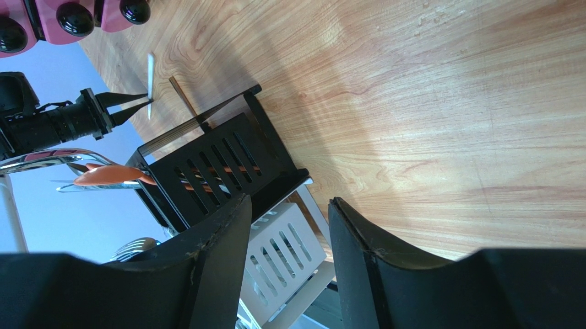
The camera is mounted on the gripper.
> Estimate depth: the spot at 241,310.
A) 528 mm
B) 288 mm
B
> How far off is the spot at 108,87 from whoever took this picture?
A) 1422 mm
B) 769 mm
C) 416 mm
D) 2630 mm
B
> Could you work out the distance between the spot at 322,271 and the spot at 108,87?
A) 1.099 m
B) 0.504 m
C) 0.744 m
C
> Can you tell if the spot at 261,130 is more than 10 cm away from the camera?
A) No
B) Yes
B
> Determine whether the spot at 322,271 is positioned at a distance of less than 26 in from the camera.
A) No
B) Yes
B
